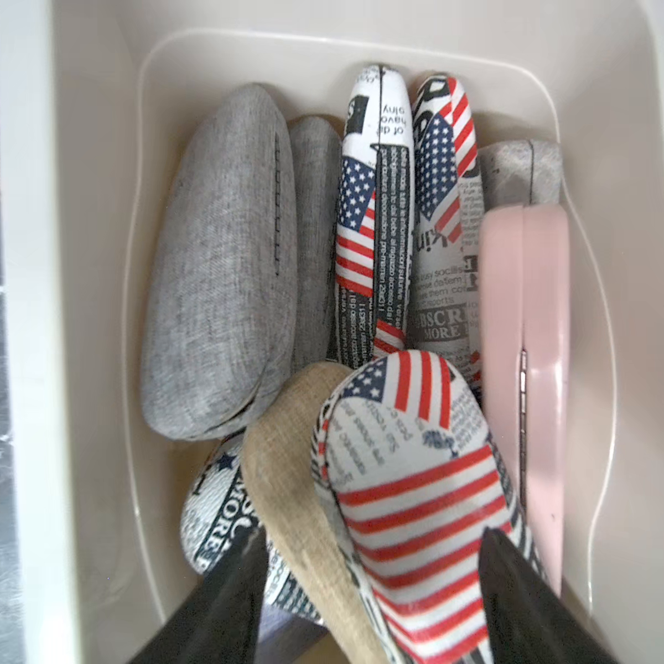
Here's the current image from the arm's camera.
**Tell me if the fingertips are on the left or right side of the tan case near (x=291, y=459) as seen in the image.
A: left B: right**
B

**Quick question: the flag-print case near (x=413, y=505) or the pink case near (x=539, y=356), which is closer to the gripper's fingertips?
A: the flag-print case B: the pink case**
A

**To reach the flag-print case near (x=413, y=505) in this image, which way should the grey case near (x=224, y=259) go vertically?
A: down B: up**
A

